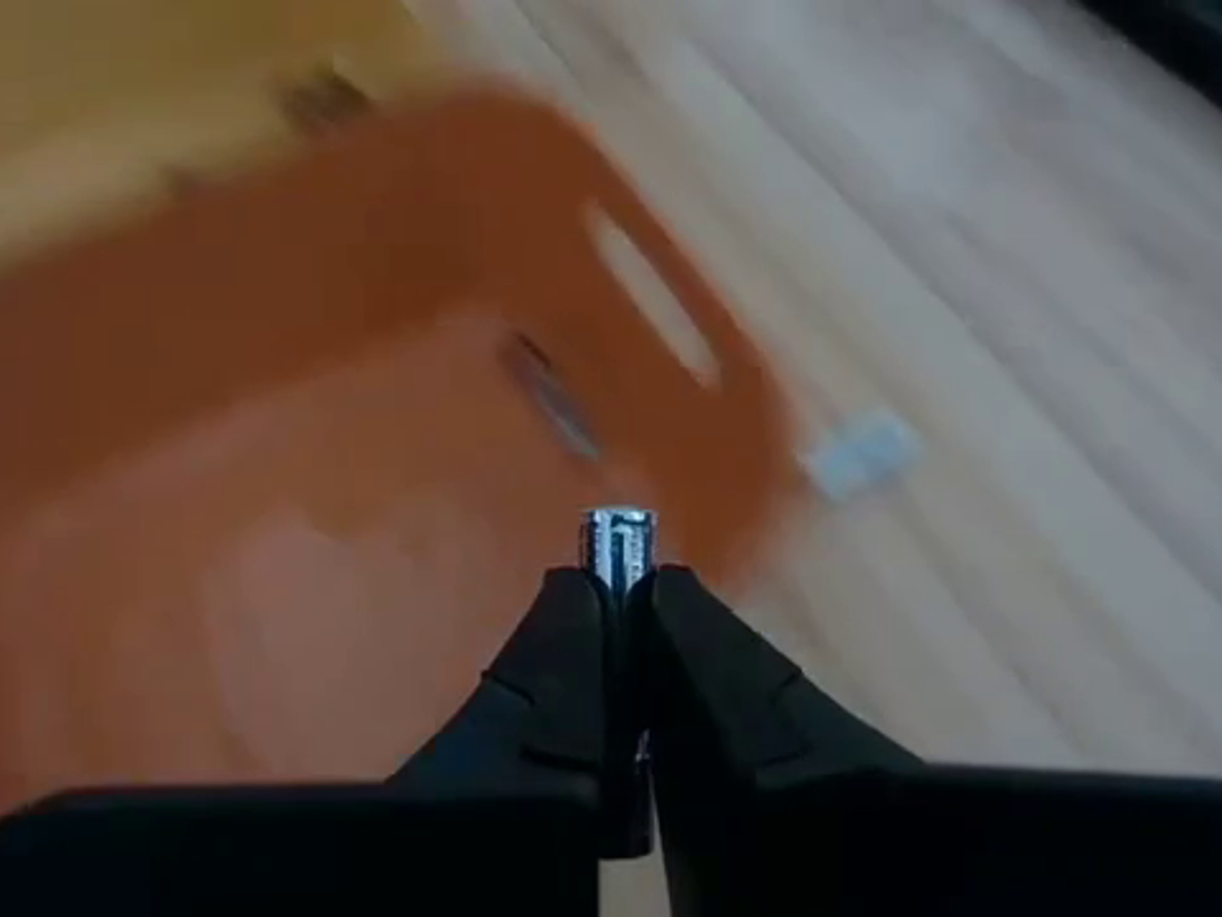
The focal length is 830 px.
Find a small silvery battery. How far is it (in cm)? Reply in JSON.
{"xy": [622, 538], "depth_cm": 9.8}
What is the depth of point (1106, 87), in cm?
29.1
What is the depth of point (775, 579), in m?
0.219
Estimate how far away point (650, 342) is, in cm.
20.2
